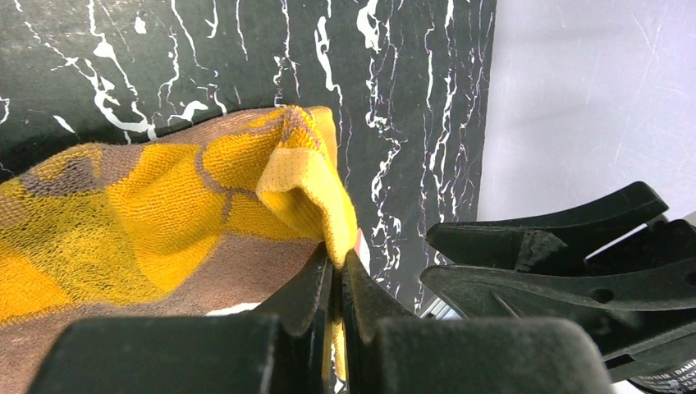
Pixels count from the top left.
Operator: distance from camera to pixel (x=139, y=254), in centimetres?
Robot: 17.6
Operator: Measure how far pixel (x=542, y=209) and pixel (x=524, y=19) are from each other. Measure in centimetres.
Robot: 27.9
Operator: Compute the norm of the vector from pixel (x=139, y=254) to pixel (x=460, y=103). Measure in centimetres.
Robot: 38.4
Operator: From the camera, how far is pixel (x=63, y=98), in centimetres?
Robot: 16.0
Operator: Let me know whether pixel (x=524, y=19) is farther from the camera than 60 centimetres.
Robot: no
Operator: I want to know how far pixel (x=542, y=209) is from the camera. Measure in centimetres.
Robot: 55.3
